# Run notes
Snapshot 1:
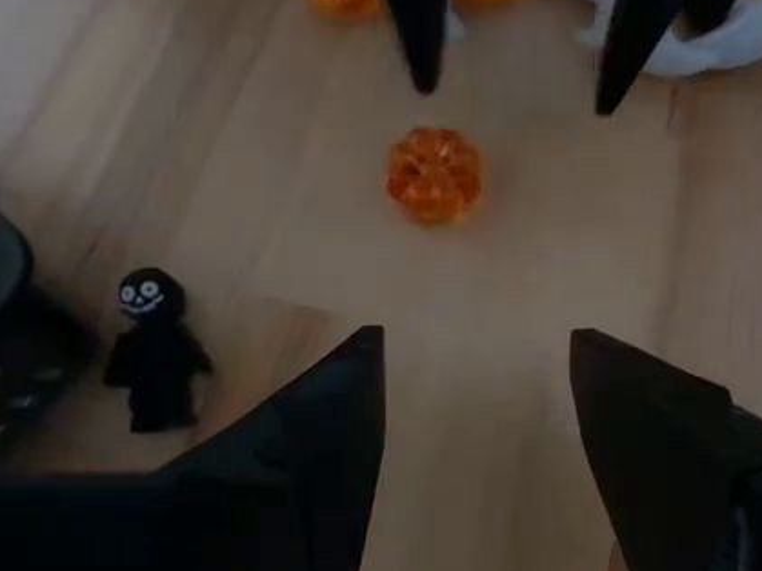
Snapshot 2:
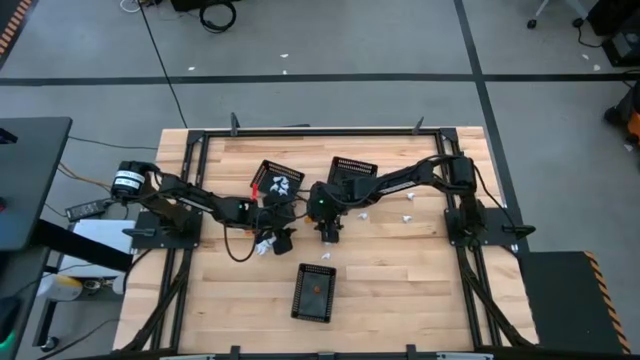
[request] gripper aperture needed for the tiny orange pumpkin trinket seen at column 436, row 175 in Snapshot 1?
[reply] 2.3 centimeters.
